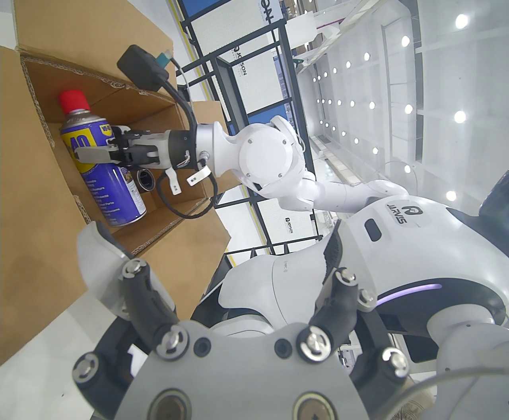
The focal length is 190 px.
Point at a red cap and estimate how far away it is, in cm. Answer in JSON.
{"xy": [71, 100], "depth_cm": 22.4}
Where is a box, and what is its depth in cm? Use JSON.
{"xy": [46, 205], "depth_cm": 14.8}
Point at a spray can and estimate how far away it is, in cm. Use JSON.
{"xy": [112, 185], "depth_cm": 26.9}
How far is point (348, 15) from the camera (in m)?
3.685
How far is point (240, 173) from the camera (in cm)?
27.5
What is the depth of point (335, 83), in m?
5.434
